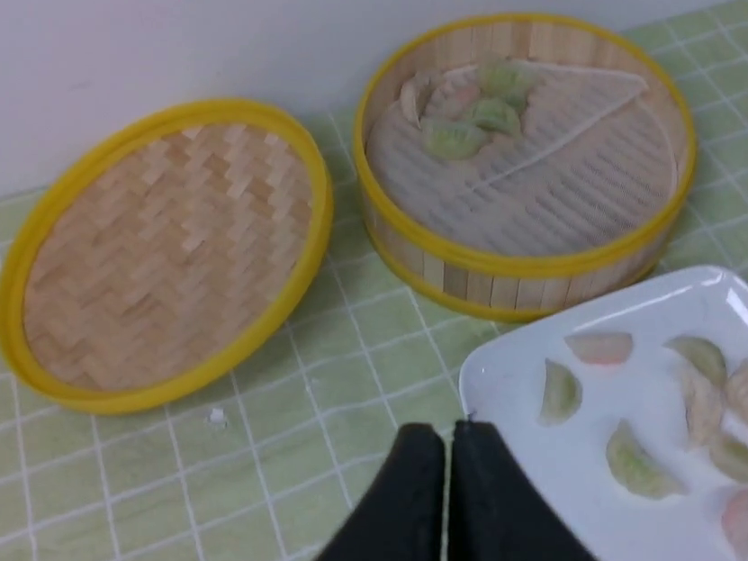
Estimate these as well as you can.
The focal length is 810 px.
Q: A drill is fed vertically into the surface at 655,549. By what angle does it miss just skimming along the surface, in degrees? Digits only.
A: 90
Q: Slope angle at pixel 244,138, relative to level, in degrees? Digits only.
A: 26
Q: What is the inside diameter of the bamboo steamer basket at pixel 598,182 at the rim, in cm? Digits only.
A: 25.2
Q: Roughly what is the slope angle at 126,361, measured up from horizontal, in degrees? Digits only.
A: 18
